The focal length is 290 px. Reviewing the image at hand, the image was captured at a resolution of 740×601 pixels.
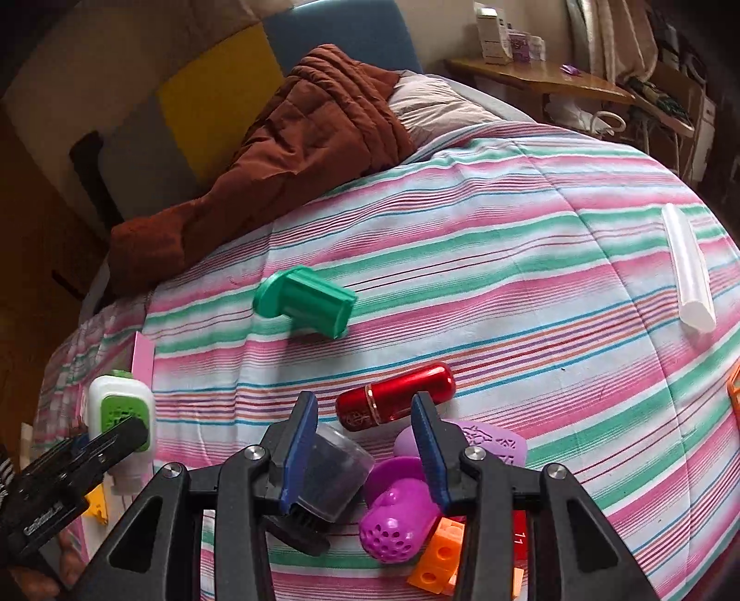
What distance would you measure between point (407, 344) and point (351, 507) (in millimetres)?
115

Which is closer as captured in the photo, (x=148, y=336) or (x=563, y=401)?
(x=563, y=401)

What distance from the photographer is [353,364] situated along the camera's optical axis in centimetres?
20.0

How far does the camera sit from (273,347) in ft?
0.738

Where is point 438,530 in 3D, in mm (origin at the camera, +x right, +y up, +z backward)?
(36, -100, -107)

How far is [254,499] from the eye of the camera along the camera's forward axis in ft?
0.206

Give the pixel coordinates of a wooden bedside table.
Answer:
(536,78)

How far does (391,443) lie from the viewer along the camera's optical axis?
163 millimetres

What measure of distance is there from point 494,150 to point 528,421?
320mm

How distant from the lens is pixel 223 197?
0.284 metres

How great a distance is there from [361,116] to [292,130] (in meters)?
0.097

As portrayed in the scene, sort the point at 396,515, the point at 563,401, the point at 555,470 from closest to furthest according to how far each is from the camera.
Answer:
1. the point at 555,470
2. the point at 396,515
3. the point at 563,401

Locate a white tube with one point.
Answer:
[689,268]

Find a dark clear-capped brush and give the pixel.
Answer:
(323, 481)

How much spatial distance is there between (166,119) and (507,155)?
0.896 metres

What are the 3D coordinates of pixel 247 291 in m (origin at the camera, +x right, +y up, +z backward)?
(-0.117, 0.032, -0.270)

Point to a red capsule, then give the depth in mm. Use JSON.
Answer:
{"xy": [393, 397], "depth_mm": 157}

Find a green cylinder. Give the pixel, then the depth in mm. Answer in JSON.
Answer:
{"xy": [305, 304], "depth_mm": 197}

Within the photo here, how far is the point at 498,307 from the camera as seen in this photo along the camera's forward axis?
0.189 m

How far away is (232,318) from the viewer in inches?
10.06

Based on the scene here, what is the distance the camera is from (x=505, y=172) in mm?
256

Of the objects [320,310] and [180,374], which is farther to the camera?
[180,374]
